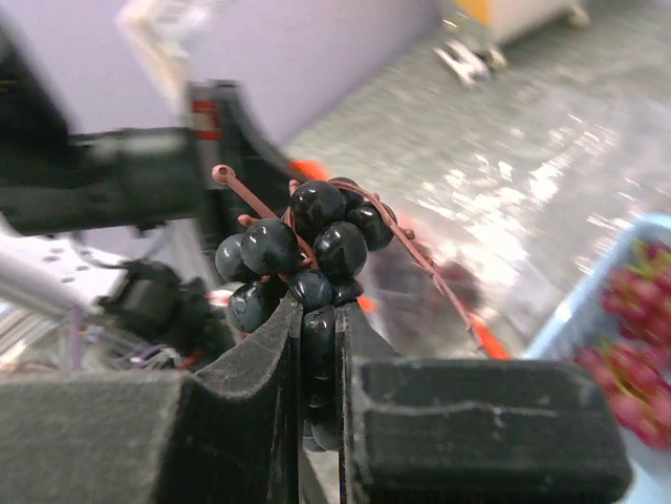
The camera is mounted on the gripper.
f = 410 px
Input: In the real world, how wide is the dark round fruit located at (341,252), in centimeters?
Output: Roughly 1.8 centimeters.
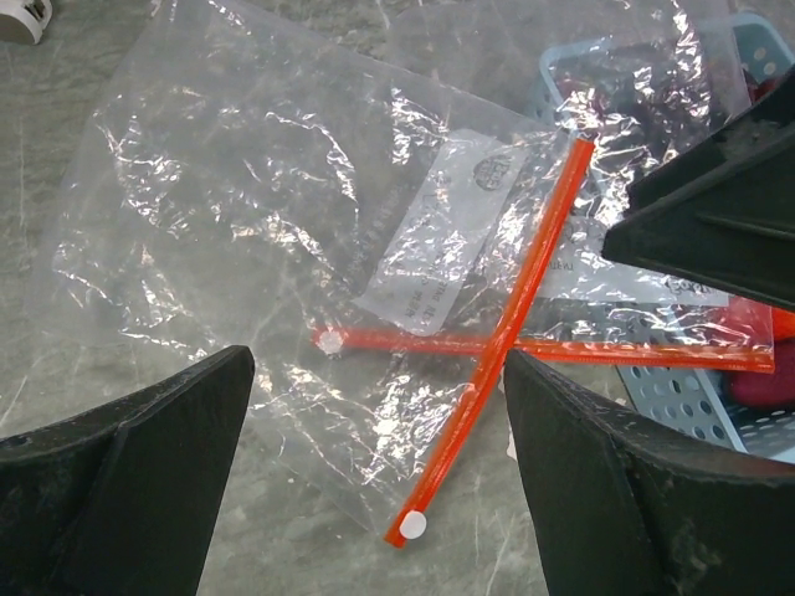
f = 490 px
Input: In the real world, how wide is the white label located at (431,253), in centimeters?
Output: Roughly 5.5 centimeters.
